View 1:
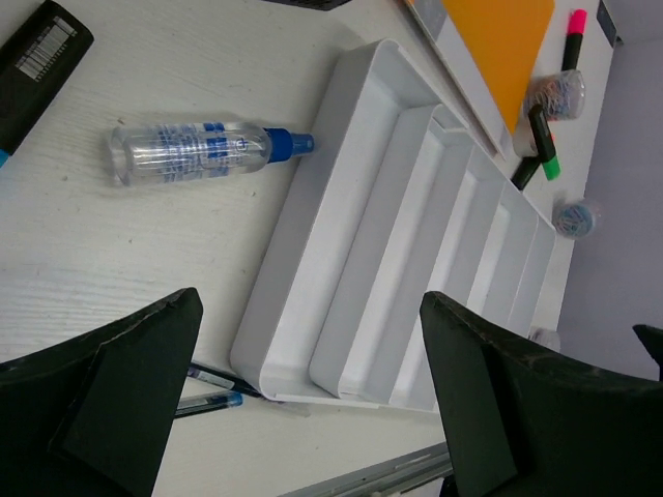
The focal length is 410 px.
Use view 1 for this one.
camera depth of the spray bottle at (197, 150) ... 226 millimeters
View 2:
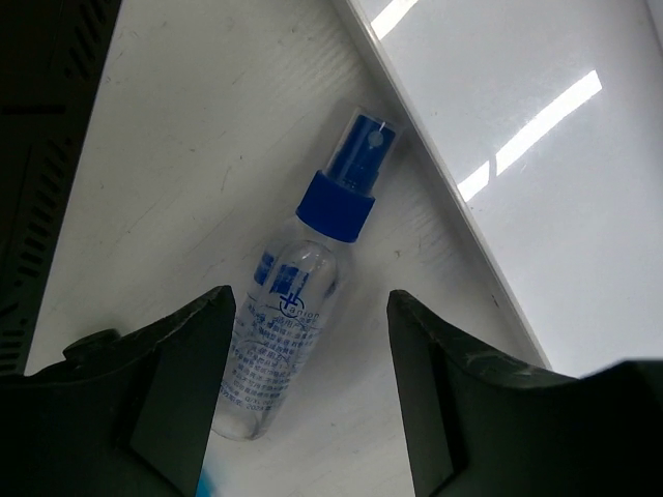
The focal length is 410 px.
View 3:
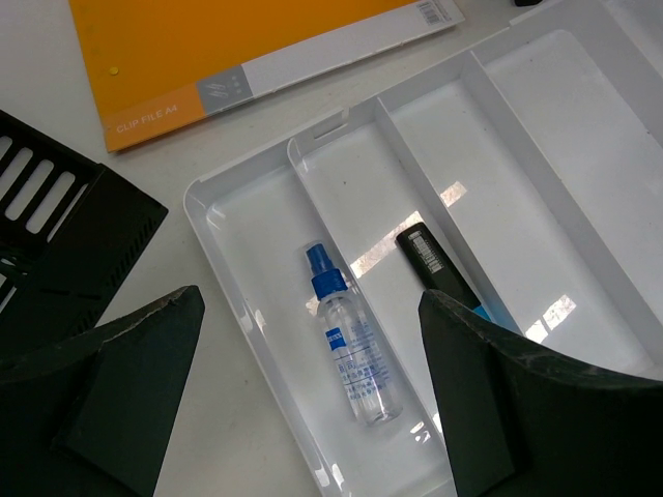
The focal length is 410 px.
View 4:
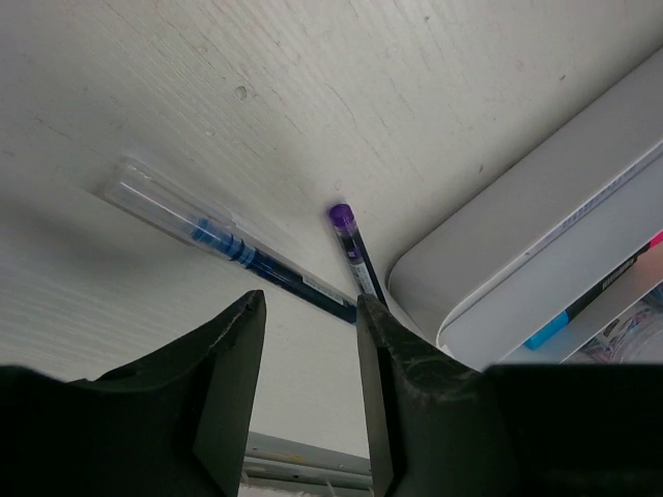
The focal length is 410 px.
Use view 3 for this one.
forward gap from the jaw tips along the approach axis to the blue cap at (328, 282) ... 83 millimeters
